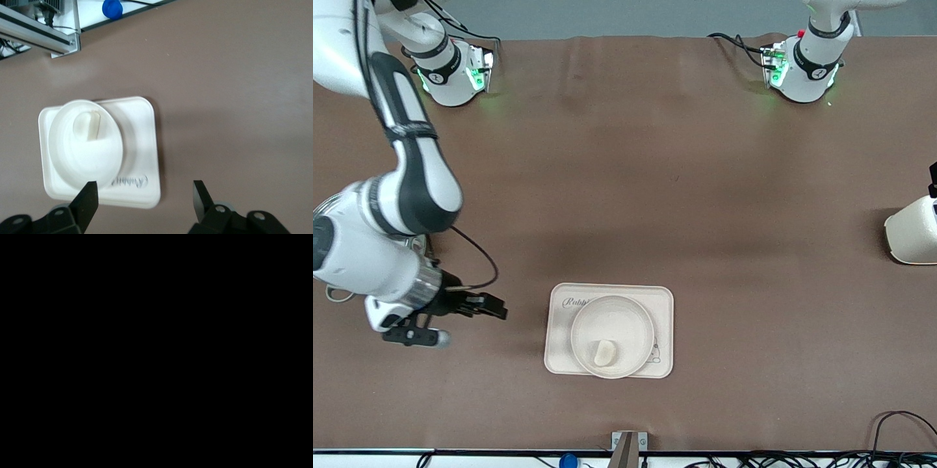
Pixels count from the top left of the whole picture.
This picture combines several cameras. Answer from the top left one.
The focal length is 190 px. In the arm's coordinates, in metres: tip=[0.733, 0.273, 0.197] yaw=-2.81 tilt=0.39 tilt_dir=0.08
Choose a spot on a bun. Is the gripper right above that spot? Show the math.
Bun: pixel (87, 125)
Spot straight below the gripper: (190, 147)
Gap right in the image ~ -0.194 m
Gap up in the image ~ 0.040 m
Image right, in the arm's axes = (cos(yaw), sin(yaw)) = (cos(-2.81), sin(-2.81)) = (-0.946, -0.326)
Image up, in the arm's axes = (-sin(yaw), cos(yaw)) = (0.326, -0.946)
Move = gap right * image right + gap up * image up = -0.194 * (-0.946, -0.326) + 0.040 * (0.326, -0.946) = (0.197, 0.025) m
Goal = tip + move = (0.733, 0.273) + (0.197, 0.025) = (0.930, 0.298) m
Length of the move = sqrt(0.197**2 + 0.025**2) = 0.199 m
Lined up (within 0.02 m)? 0.199 >= 0.02, so no
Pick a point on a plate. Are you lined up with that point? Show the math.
Plate: pixel (86, 151)
Spot straight below the gripper: (190, 147)
Gap right in the image ~ -0.236 m
Gap up in the image ~ -0.022 m
Image right, in the arm's axes = (cos(yaw), sin(yaw)) = (cos(-2.81), sin(-2.81)) = (-0.946, -0.326)
Image up, in the arm's axes = (-sin(yaw), cos(yaw)) = (0.326, -0.946)
Move = gap right * image right + gap up * image up = -0.236 * (-0.946, -0.326) + (-0.022) * (0.326, -0.946) = (0.216, 0.098) m
Goal = tip + move = (0.733, 0.273) + (0.216, 0.098) = (0.949, 0.371) m
Length of the move = sqrt(0.216**2 + 0.098**2) = 0.237 m
Lined up (within 0.02 m)? 0.237 >= 0.02, so no
